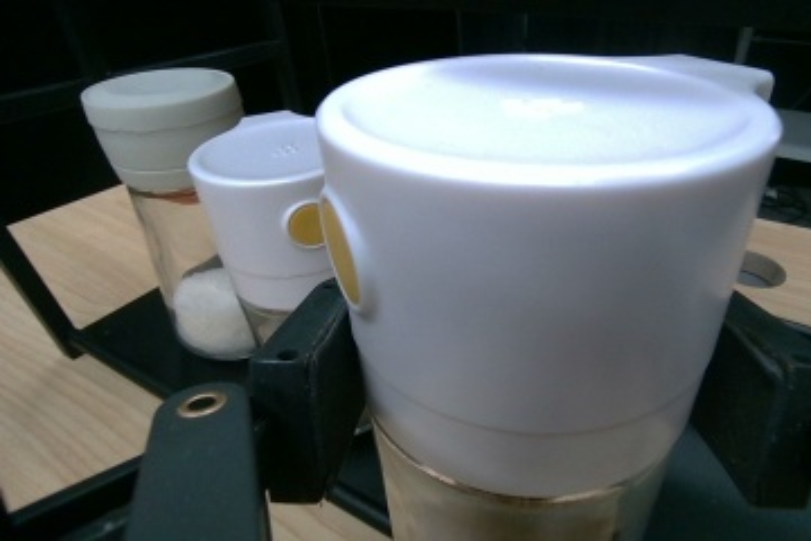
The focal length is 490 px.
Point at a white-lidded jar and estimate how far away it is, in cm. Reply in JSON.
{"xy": [530, 280], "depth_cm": 4.3}
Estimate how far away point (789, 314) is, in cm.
30.5
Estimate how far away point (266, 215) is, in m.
0.146
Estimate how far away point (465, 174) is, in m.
0.040
